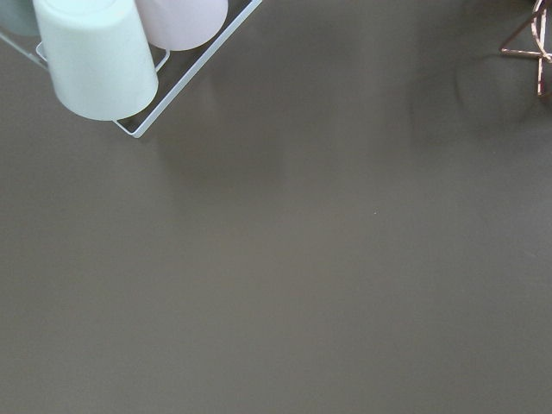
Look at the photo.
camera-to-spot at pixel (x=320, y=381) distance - 37.2 cm.
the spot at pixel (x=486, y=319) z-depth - 37.4 cm.
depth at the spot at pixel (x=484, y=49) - 39.1 cm.
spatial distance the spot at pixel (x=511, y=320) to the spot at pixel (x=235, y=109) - 32.9 cm.
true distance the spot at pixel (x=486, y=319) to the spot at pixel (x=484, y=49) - 26.0 cm.
